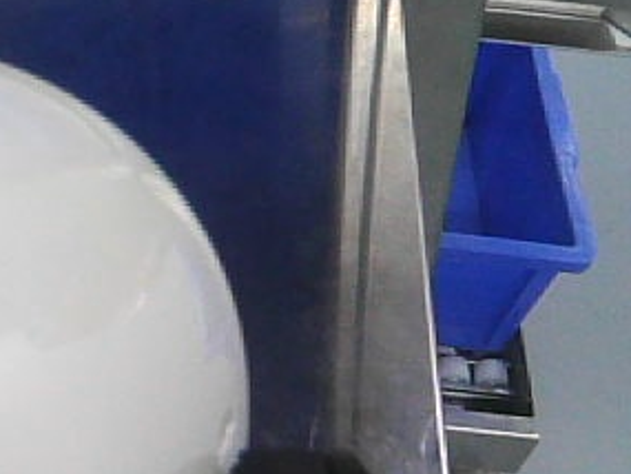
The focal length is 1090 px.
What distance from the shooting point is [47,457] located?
8.1cm

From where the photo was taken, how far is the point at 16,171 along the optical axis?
0.097 m

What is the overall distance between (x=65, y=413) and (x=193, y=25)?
0.403 meters

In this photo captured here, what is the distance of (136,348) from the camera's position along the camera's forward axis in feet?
0.316

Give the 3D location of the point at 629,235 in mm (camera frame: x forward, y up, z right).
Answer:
(1315, 1, 352)

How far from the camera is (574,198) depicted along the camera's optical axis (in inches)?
36.90

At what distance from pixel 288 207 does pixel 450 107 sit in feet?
0.622

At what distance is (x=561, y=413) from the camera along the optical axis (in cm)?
115.8

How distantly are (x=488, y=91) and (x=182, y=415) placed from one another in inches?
41.73

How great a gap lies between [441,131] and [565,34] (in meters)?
0.097

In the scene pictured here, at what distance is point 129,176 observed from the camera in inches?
4.54

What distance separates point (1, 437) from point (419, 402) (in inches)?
10.60

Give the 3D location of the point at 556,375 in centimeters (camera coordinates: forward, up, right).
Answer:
(118.4, -14.3, 24.5)

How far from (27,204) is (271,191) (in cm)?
30.3

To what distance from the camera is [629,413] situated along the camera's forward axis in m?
1.172

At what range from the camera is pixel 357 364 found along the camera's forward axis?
34.6cm

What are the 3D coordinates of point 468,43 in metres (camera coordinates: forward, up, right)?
(0.530, 0.091, 0.070)

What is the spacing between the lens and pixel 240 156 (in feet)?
1.349
